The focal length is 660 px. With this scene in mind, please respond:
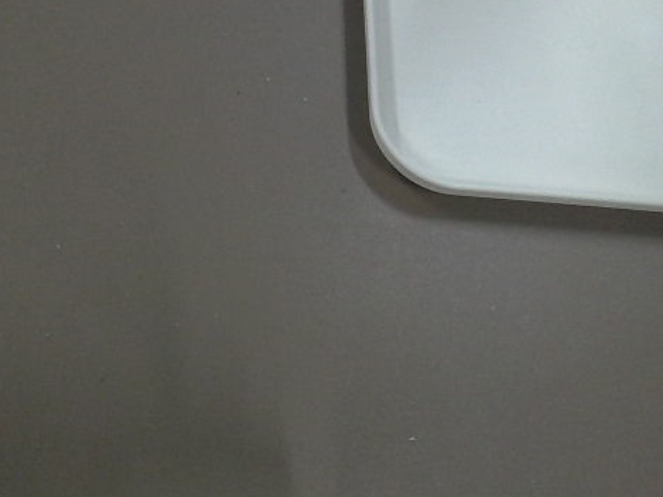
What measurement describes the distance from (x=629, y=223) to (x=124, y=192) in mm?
220

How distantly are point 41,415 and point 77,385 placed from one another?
14 mm

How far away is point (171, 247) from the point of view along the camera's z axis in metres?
0.245

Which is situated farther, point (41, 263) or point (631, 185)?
point (631, 185)

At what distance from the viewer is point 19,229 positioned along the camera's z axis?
0.766 feet

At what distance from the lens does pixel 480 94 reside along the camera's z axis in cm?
30.7

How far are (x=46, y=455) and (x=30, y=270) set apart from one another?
0.064 metres

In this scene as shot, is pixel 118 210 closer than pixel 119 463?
No

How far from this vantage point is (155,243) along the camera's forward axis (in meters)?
0.244

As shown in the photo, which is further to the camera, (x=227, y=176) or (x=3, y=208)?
(x=227, y=176)

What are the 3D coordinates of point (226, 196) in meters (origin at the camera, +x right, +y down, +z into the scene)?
(-0.041, -0.020, 0.258)

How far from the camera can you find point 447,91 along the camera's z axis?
303 mm

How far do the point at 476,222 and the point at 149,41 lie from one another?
15.6cm

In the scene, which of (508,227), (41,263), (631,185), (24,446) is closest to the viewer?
(24,446)

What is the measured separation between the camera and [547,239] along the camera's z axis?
288mm

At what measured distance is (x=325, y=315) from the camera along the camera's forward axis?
24.9 centimetres

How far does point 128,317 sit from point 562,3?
26.6 centimetres

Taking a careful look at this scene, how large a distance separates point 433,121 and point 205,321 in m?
0.135

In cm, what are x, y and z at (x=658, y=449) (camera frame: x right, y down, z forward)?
(13.0, 8.0, 26.2)

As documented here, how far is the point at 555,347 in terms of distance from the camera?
10.58 inches

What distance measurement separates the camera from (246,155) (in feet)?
0.875

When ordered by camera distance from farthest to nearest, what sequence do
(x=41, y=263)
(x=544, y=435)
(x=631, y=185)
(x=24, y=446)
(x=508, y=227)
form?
(x=631, y=185) > (x=508, y=227) > (x=544, y=435) > (x=41, y=263) > (x=24, y=446)

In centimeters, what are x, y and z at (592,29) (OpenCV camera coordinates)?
(13.3, -11.1, 34.2)
